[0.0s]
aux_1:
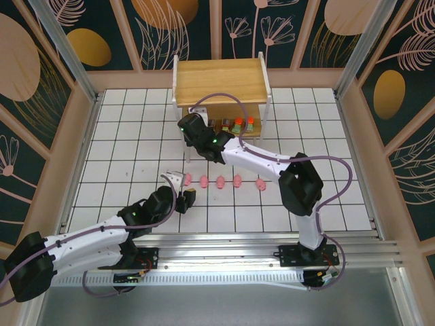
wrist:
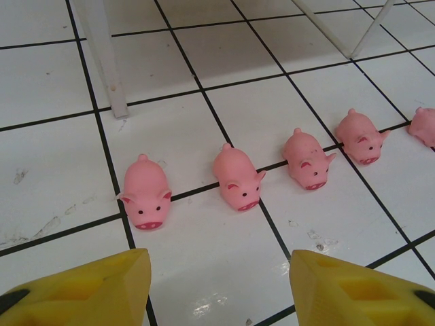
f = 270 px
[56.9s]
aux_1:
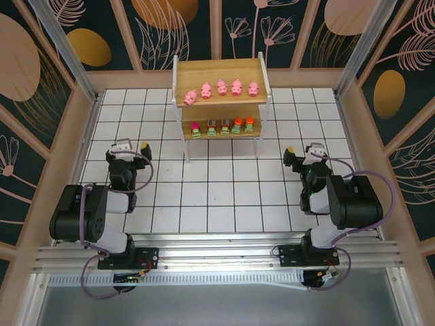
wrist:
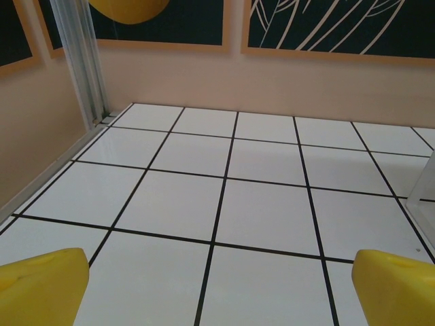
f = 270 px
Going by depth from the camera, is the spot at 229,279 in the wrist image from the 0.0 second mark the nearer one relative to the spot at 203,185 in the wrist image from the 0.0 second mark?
yes

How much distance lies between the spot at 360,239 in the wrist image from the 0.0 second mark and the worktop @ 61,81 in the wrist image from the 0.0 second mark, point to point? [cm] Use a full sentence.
The distance from the spot at 360,239 in the wrist image from the 0.0 second mark to the worktop @ 61,81 in the wrist image from the 0.0 second mark is 29.0 cm.

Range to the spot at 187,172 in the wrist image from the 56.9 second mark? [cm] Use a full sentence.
The distance from the camera to the spot at 187,172 in the wrist image from the 56.9 second mark is 33.8 cm.

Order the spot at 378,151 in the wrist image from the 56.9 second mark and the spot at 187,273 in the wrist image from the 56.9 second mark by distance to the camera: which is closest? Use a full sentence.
The nearer to the camera, of the spot at 378,151 in the wrist image from the 56.9 second mark and the spot at 187,273 in the wrist image from the 56.9 second mark, is the spot at 187,273 in the wrist image from the 56.9 second mark.

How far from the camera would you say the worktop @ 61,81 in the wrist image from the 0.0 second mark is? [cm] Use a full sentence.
The distance between the lens and the worktop @ 61,81 in the wrist image from the 0.0 second mark is 24.4 cm.

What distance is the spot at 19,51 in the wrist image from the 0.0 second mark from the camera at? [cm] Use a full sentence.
The spot at 19,51 in the wrist image from the 0.0 second mark appears at a camera distance of 25.5 cm.

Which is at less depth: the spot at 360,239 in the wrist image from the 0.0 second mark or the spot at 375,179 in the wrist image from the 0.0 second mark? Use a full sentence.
The nearer to the camera, of the spot at 360,239 in the wrist image from the 0.0 second mark and the spot at 375,179 in the wrist image from the 0.0 second mark, is the spot at 360,239 in the wrist image from the 0.0 second mark.

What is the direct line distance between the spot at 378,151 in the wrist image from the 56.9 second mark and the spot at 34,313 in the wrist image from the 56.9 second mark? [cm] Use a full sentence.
The distance of the spot at 378,151 in the wrist image from the 56.9 second mark from the spot at 34,313 in the wrist image from the 56.9 second mark is about 43.3 cm.

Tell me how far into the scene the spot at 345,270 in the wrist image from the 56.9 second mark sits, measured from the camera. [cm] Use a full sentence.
The camera is separated from the spot at 345,270 in the wrist image from the 56.9 second mark by 22.9 cm.

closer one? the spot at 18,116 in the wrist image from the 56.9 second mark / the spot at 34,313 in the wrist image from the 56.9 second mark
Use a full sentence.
Of the spot at 18,116 in the wrist image from the 56.9 second mark and the spot at 34,313 in the wrist image from the 56.9 second mark, the one in front from the camera's view is the spot at 34,313 in the wrist image from the 56.9 second mark.

